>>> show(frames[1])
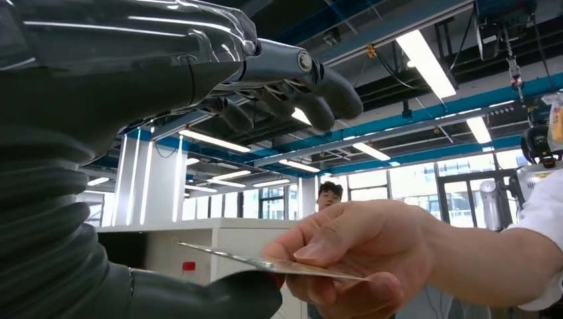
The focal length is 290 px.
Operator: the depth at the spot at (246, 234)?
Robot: 17.7 inches.
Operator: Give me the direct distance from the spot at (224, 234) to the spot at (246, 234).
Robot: 1.7 inches.
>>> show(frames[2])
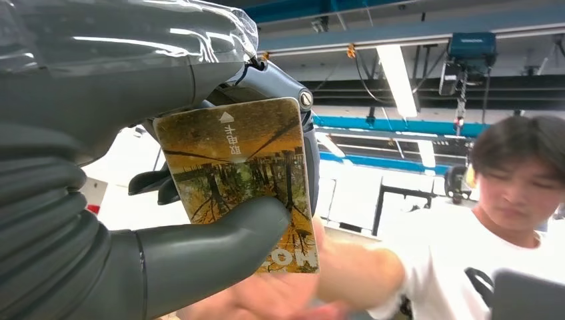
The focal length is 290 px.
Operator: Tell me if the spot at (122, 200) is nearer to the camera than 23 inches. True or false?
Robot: True.
